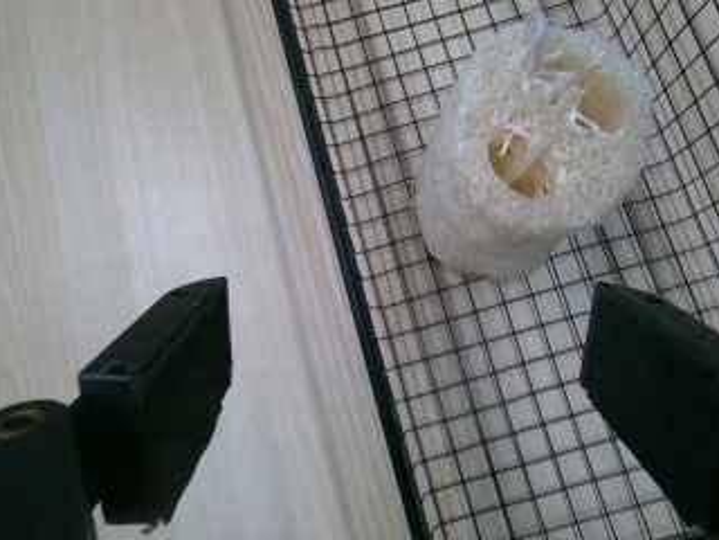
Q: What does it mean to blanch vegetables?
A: Boil briefly, then chill in ice water.
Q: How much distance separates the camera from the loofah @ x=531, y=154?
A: 14.1 cm
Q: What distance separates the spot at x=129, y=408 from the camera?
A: 6.3 cm
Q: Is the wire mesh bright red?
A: No, it's black.
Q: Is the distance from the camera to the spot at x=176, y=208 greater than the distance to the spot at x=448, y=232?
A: Yes
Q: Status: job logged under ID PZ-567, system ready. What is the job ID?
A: PZ-567
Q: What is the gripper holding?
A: The gripper isn't holding anything.
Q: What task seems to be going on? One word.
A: Pick-and-place
